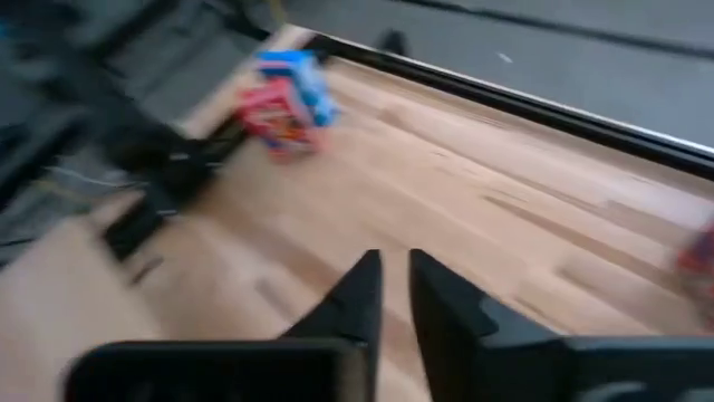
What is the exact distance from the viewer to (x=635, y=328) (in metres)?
0.342

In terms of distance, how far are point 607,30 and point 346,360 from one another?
2.254 meters

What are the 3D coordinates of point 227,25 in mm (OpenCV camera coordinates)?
(-1014, -1310, 2658)

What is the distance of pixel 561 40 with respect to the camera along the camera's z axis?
1.801 metres

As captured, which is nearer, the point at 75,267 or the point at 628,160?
the point at 75,267

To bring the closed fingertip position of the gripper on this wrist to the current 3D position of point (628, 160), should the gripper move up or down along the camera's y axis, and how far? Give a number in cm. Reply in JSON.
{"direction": "up", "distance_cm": 6.9}

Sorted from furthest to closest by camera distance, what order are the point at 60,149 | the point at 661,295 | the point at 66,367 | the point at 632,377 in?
the point at 60,149 > the point at 661,295 > the point at 66,367 > the point at 632,377

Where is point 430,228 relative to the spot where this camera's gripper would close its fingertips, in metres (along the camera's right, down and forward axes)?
(0.073, 0.014, 0.349)

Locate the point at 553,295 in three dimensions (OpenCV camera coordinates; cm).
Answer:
(19.9, 9.7, 37.7)

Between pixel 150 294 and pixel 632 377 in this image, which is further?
pixel 150 294

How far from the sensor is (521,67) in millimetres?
1781

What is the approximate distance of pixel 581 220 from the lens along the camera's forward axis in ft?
1.344

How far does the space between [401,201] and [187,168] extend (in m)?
0.357

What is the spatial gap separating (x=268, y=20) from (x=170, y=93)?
0.877 meters

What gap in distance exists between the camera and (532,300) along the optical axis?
38.1cm

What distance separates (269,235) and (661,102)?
1.697m

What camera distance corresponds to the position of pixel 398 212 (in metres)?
0.484

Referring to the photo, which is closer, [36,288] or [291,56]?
[36,288]

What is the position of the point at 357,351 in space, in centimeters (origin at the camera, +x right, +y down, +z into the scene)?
(-0.1, 1.9, 4.7)

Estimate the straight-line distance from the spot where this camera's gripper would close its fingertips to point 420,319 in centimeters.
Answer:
2.3

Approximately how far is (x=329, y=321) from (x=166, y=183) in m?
0.604

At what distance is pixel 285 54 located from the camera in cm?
53.0

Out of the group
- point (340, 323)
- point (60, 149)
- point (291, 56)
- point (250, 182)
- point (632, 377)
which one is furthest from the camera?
point (60, 149)

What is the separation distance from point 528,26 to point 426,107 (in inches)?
69.20

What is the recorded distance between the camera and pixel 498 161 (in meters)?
0.481

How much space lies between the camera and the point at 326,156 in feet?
1.886

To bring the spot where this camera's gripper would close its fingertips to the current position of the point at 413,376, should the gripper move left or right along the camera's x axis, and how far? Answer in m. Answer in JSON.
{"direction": "right", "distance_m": 0.041}
